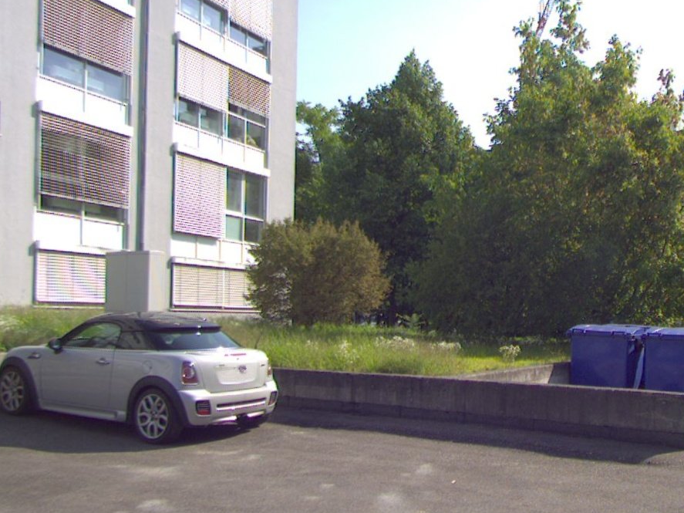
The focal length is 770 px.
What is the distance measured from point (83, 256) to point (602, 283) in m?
12.7

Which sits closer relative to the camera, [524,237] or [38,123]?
[524,237]

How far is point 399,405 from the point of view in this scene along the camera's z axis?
977 centimetres

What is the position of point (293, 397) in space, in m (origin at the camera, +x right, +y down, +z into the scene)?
(-0.66, 1.90, 10.84)

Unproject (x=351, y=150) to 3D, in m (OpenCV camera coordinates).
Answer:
(0.52, -4.72, 36.14)

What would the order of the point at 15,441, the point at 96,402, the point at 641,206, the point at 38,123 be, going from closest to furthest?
the point at 15,441 < the point at 96,402 < the point at 641,206 < the point at 38,123

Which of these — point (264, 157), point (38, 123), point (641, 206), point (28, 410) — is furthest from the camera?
point (264, 157)

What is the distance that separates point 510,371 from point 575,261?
7416 millimetres

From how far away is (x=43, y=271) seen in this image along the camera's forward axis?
19.1 meters

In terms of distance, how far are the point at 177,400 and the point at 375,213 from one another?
26.5 metres

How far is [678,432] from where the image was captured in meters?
7.63

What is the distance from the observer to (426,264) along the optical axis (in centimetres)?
1838

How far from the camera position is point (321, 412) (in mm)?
10114

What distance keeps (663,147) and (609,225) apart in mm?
2010

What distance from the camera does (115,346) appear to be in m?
9.24

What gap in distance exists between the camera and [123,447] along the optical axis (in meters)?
8.37

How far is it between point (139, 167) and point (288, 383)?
1253 centimetres

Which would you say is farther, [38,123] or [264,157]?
[264,157]

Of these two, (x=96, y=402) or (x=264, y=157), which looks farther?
(x=264, y=157)

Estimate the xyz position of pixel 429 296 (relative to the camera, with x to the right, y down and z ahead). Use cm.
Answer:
(225, 98, 1945)

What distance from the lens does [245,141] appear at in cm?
2587

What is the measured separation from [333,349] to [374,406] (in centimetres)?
169

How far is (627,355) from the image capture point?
12.5m
